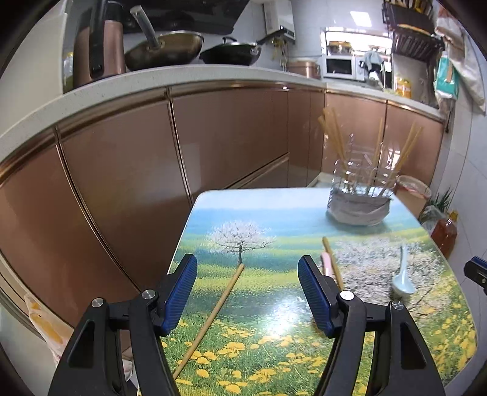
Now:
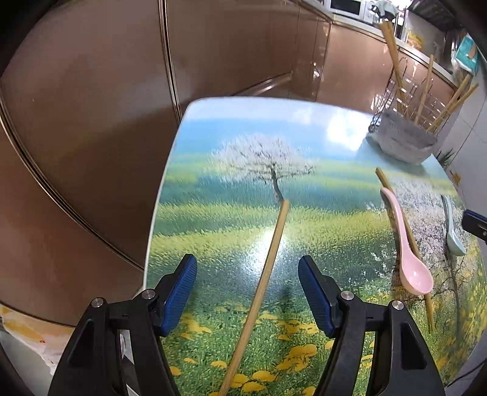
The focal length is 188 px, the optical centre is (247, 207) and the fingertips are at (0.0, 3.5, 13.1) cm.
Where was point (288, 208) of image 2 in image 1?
[243, 268]
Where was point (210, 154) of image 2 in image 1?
[205, 235]
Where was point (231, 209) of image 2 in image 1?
[211, 267]
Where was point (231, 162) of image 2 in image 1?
[216, 240]
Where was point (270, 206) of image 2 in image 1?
[233, 267]
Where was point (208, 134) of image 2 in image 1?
[209, 218]
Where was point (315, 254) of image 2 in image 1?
[254, 294]
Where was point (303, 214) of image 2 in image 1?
[252, 272]
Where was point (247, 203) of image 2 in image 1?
[220, 264]
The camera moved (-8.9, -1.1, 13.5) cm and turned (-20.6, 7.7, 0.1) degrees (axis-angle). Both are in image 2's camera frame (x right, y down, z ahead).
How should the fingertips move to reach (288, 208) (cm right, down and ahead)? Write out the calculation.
Same point in image 1: (243, 268)
Lens distortion: small
Without the rotation = (243, 268) rotated by (20.6, -7.7, -0.1) degrees = (218, 199)
Shift in x = 218 − 288 = -70 px
Pixels from centre = 218 − 247 = -29 px
Depth = (focal length × move right − pixels from centre × move ahead) ÷ shift = (188 × (-8.9) − (-29) × 13.5) ÷ (-70) = (-1673.2 − (-391.5)) ÷ (-70) = -1281.7 ÷ (-70) = 18.3 cm
Right of the camera = (x − centre x) × depth ÷ focal length = (288 − 247) × 18.3 ÷ 188 = 4.0 cm
Down from the camera = (y − centre y) × depth ÷ focal length = (208 − 207) × 18.3 ÷ 188 = 0.1 cm
Offset = (right, down, depth) − fingertips = (4.0, 0.1, 18.3) − (0.0, 3.5, 13.1) = (4.0, -3.4, 5.2) cm
If I closed now, would that point be between the fingertips? no
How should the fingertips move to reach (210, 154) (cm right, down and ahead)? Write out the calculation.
Same point in image 1: (205, 235)
Lens distortion: small
Without the rotation = (205, 235) rotated by (20.6, -7.7, -0.1) degrees = (177, 166)
Shift in x = 177 − 210 = -33 px
Pixels from centre = 177 − 247 = -70 px
Depth = (focal length × move right − pixels from centre × move ahead) ÷ shift = (188 × (-8.9) − (-70) × 13.5) ÷ (-33) = (-1673.2 − (-945)) ÷ (-33) = -728.2 ÷ (-33) = 22.1 cm
Right of the camera ≈ -4.5 cm
Down from the camera ≈ -6.5 cm
Offset = (right, down, depth) − fingertips = (-4.5, -6.5, 22.1) − (0.0, 3.5, 13.1) = (-4.5, -10.0, 9.0) cm
If I closed now, would that point be between the fingertips? no
